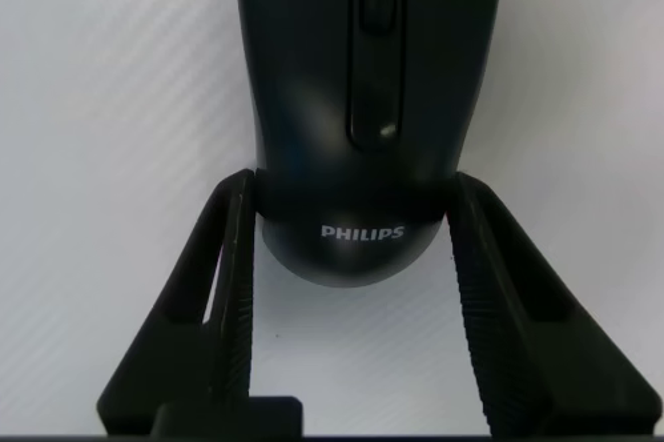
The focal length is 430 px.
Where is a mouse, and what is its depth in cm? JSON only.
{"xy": [366, 33], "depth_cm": 8.7}
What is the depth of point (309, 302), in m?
0.157
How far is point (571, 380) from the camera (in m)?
0.067
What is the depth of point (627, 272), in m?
0.158
